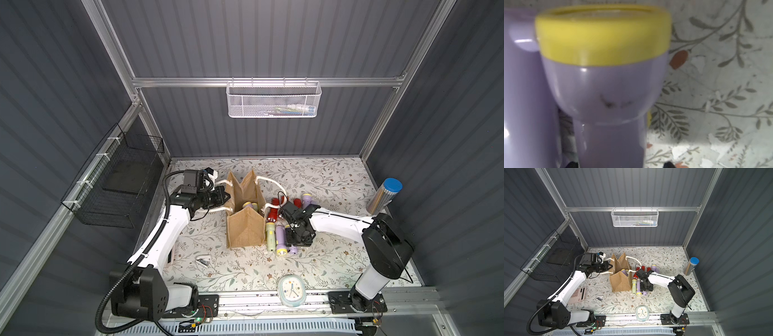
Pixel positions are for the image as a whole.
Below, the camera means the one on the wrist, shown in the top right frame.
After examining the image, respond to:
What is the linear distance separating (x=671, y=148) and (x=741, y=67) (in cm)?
6.5

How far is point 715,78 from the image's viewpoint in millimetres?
92

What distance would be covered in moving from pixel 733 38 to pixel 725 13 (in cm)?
1.3

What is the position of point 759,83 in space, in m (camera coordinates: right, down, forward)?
(0.067, 0.000, 0.094)

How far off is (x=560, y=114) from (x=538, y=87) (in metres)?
0.042

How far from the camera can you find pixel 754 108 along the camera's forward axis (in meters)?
0.101

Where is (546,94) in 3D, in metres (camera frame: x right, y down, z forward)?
(-0.042, 0.005, 0.067)

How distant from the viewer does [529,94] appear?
6.1 cm

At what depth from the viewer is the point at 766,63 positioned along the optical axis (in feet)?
0.293

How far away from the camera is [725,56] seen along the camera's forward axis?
87mm

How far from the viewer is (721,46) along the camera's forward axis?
8.5cm

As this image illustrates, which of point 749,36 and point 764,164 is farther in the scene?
point 764,164

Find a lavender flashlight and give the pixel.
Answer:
[603,90]

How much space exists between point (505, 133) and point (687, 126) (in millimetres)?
99

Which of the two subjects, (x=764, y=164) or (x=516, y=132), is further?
(x=764, y=164)

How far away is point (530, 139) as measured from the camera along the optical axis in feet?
0.220

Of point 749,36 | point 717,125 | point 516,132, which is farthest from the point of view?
point 717,125

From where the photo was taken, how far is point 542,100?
66mm
